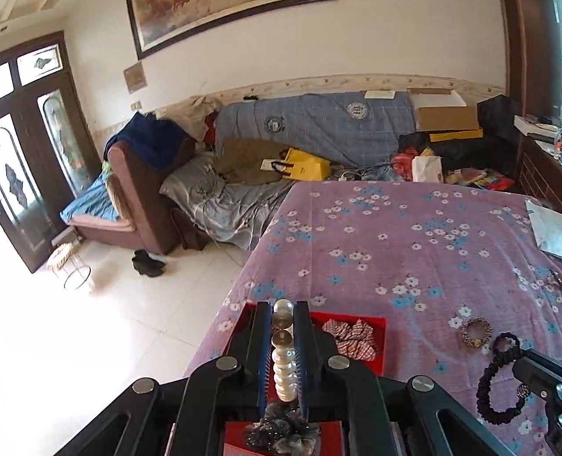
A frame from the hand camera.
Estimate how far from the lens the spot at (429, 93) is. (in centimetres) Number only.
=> 141.7
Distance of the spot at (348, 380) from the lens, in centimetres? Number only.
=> 6.5
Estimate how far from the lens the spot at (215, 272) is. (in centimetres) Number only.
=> 173.0
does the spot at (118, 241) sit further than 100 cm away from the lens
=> Yes.
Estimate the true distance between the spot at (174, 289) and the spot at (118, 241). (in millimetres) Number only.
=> 907
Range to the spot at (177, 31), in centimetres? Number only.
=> 179.3
